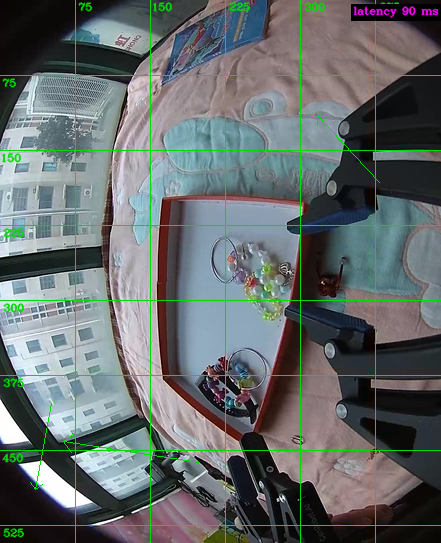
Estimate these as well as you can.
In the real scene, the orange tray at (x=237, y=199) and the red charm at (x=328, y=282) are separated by 109 millimeters, point to point.
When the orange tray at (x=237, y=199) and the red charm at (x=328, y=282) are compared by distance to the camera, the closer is the red charm.
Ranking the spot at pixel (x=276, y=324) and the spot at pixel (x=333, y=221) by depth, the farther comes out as the spot at pixel (x=276, y=324).
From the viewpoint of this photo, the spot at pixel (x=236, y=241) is 217 millimeters away.
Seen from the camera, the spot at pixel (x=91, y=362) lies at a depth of 477 millimeters.
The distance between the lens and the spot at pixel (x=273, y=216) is 185 millimeters.
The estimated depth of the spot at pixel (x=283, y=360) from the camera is 189 millimeters.
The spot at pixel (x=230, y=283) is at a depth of 230 millimeters.
